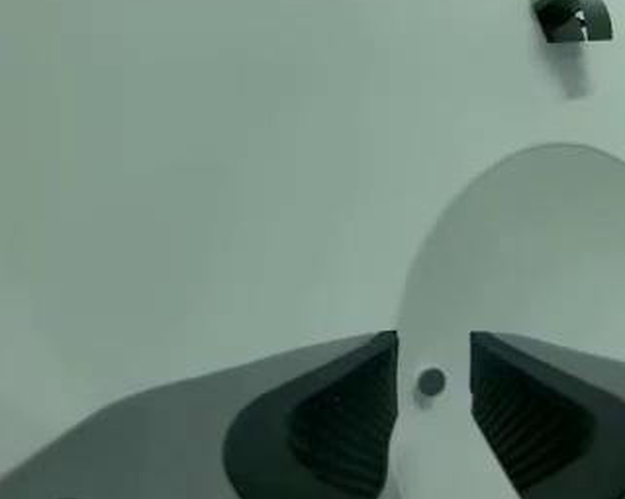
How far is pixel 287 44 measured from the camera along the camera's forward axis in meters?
0.379

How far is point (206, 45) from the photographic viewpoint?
0.374 meters

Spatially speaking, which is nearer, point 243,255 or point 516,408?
point 516,408

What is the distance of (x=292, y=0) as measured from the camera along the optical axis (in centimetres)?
36.9

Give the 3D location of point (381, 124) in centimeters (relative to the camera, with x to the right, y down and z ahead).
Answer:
(9.2, -18.3, 40.2)

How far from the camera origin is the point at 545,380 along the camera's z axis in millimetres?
55

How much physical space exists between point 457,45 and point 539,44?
0.237 metres

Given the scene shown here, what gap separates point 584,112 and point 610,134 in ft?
0.398

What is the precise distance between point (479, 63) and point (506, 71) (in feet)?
0.221

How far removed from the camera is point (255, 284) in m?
0.420

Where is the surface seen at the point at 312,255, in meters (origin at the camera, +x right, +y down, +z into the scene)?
(0.000, 0.008, 0.420)

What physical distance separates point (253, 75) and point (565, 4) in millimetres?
630

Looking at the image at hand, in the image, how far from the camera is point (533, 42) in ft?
1.284

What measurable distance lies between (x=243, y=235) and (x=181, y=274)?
3.82 inches

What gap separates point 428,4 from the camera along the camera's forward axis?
1.232 feet

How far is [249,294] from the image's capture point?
1.378 ft

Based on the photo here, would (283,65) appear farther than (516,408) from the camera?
Yes

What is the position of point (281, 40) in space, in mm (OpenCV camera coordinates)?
(-66, -291, 378)

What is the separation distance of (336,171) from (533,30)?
1.774 feet

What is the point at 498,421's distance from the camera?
0.255 ft
